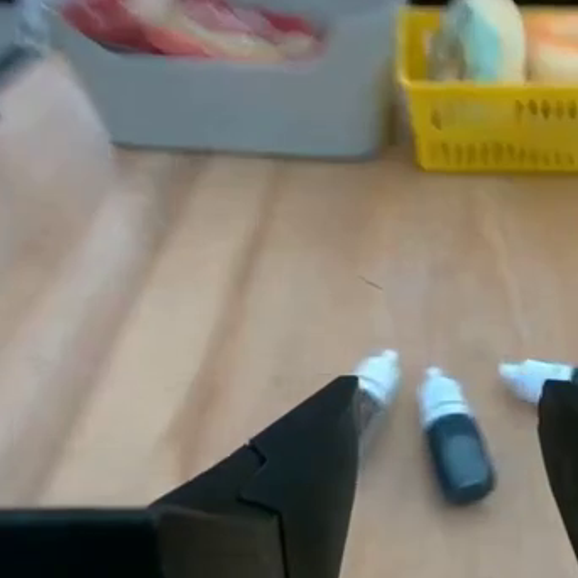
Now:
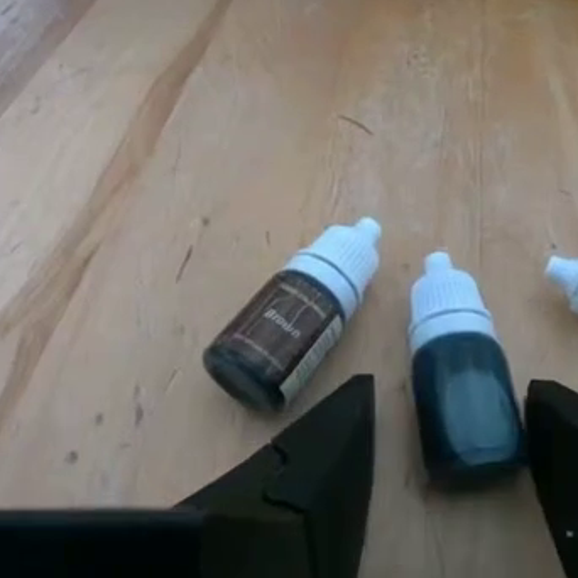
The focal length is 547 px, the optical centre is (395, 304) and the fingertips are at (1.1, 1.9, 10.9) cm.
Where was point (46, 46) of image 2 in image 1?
[160, 248]
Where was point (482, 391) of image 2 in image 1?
[467, 446]
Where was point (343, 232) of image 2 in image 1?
[375, 360]
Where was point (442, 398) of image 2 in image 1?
[445, 452]
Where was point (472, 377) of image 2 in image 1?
[460, 439]
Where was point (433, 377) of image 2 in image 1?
[438, 441]
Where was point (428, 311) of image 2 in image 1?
[430, 403]
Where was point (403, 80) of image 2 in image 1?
[398, 248]
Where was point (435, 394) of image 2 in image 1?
[440, 450]
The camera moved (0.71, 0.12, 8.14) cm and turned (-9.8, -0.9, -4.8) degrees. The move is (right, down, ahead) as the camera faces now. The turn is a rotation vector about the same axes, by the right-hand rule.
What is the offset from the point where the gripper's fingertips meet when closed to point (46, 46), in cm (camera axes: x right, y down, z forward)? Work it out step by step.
Same point in image 1: (160, 248)
Lens distortion: small
Corrected for the turn = (160, 248) rotated by (9.8, 0.9, 4.8) degrees = (172, 132)
Parallax in x = 172 - 46 = 126 px
Pixels from centre = 172 - 395 = -223 px
Depth = (focal length * move right - pixels from centre * move ahead) / parallax = (547 * 0.71 - (-223) * 8.14) / 126 = (388.37 - (-1815.22)) / 126 = 2203.59 / 126 = 17.5 cm
Right of the camera ≈ -11.3 cm
Down from the camera ≈ -8.4 cm
From the fingertips = (right, down, depth) - fingertips = (-11.3, -8.4, 17.5) - (1.1, 1.9, 10.9) = (-12.4, -10.3, 6.6) cm
Between the fingers? no
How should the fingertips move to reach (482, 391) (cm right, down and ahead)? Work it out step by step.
Same point in image 1: (467, 446)
Lens distortion: small
Corrected for the turn = (467, 446) rotated by (9.8, 0.9, 4.8) degrees = (466, 355)
Parallax in y = 355 - 391 = -36 px
Pixels from centre = 355 - 304 = 51 px
Depth = (focal length * move down - pixels from centre * move ahead) / parallax = (547 * 0.12 - 51 * 8.14) / (-36) = (65.64 - 415.14) / (-36) = -349.5 / (-36) = 9.7 cm
Right of the camera = (x - centre x) * depth / focal length = (482 - 395) * 9.7 / 547 = 1.5 cm
Down from the camera = (y - centre y) * depth / focal length = (391 - 304) * 9.7 / 547 = 1.5 cm
From the fingertips = (right, down, depth) - fingertips = (1.5, 1.5, 9.7) - (1.1, 1.9, 10.9) = (0.4, -0.4, -1.2) cm
Between the fingers? yes
